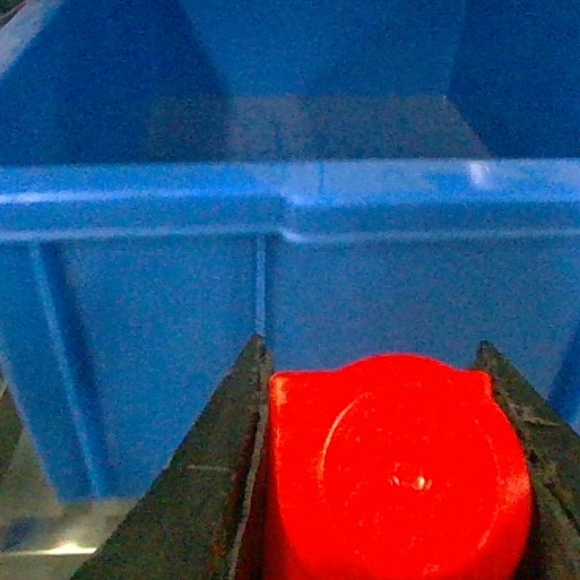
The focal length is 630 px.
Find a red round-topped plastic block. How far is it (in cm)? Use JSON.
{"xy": [396, 476], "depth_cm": 6.7}
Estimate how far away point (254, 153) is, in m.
0.563
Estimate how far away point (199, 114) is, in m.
0.618
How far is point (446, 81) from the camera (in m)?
0.676
